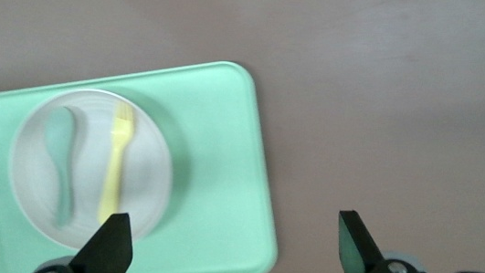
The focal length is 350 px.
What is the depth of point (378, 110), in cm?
41.9
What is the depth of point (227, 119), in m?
0.43
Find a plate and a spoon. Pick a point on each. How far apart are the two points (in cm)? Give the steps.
Plate: at (145, 179), depth: about 43.3 cm
Spoon: at (60, 123), depth: about 41.9 cm
Difference across the image: about 12.0 cm
Depth difference = 43.3 - 41.9 = 1.4 cm
Straight-line distance = sqrt(difference across the image^2 + depth difference^2) = sqrt(12.0^2 + 1.4^2) = 12.1 cm
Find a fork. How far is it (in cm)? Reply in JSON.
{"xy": [123, 123], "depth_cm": 42.6}
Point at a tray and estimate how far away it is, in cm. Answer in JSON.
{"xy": [213, 236], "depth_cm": 43.3}
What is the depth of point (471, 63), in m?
0.41
